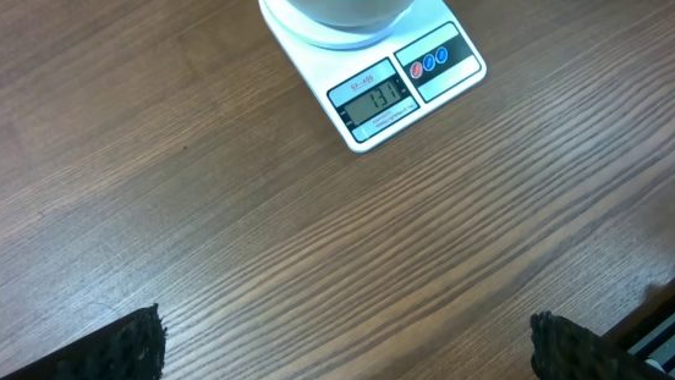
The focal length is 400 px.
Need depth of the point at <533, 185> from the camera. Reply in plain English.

From the viewpoint of this photo, the point at <533, 185> is 355mm away.

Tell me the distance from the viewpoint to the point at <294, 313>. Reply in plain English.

Measured from the camera, the point at <294, 313> is 332mm away.

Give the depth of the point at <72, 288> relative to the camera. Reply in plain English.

In camera coordinates, the point at <72, 288> has a depth of 334mm.

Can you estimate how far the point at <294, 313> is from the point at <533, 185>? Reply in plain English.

The Euclidean distance from the point at <533, 185> to the point at <294, 313> measures 242mm.

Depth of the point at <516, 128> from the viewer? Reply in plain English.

The image puts the point at <516, 128> at a depth of 365mm.

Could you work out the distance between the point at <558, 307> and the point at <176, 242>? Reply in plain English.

The real-world distance between the point at <558, 307> and the point at <176, 242> is approximately 333mm.

